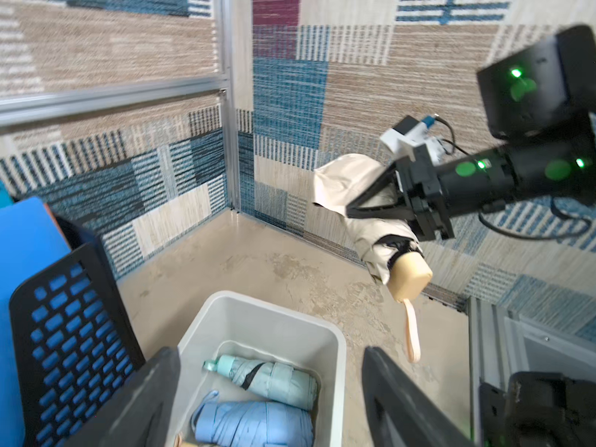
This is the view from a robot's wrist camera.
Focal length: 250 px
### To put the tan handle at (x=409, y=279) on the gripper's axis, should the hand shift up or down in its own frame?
Down

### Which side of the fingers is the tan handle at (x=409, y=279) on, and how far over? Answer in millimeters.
Right 130 millimeters

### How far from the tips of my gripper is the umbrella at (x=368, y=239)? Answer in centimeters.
20.5 centimeters

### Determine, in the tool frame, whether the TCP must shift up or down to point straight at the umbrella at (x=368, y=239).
Down

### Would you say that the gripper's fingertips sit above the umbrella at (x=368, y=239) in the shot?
No

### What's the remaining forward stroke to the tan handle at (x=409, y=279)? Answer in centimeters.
12.3 centimeters

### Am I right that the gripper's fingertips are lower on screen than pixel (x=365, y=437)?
No

